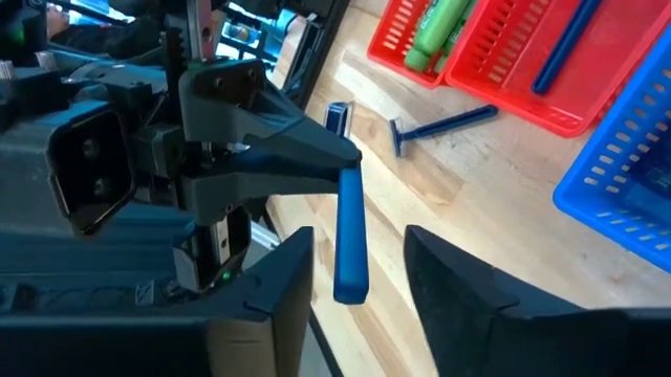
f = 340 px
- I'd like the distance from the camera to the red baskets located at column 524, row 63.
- 270 mm
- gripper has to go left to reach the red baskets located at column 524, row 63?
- no
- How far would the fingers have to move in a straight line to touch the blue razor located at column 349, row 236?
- 6 mm
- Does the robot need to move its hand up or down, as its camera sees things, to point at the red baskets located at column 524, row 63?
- up
